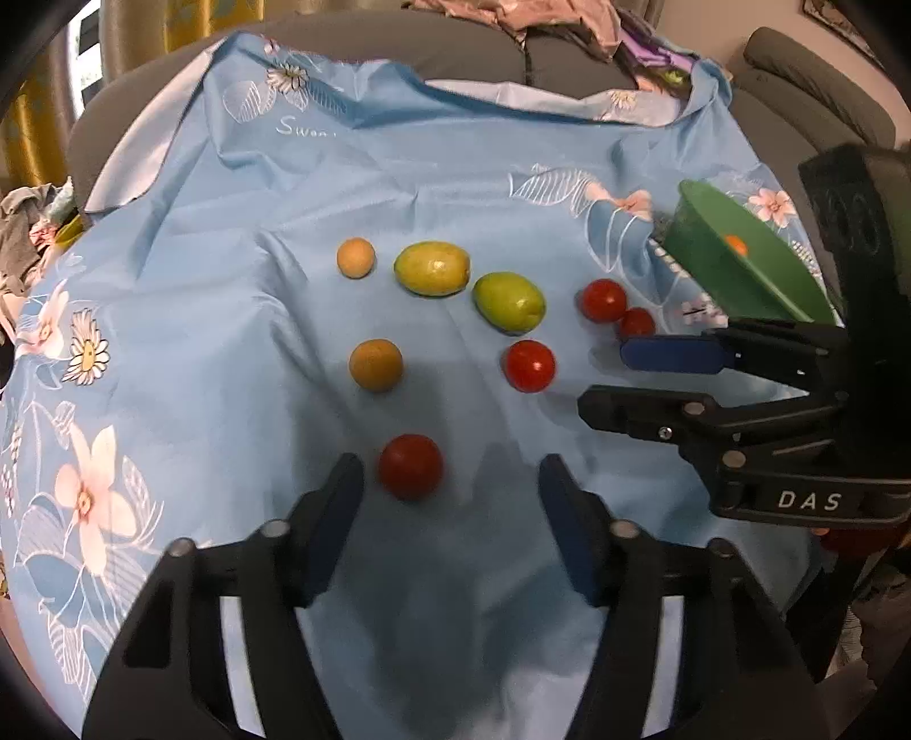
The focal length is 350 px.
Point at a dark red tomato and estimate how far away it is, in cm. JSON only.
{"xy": [529, 366], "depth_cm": 17.2}
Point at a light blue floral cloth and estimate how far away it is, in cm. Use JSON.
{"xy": [181, 391], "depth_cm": 14.9}
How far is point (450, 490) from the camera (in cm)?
14.9
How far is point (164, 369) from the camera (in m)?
0.15
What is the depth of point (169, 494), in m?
0.12
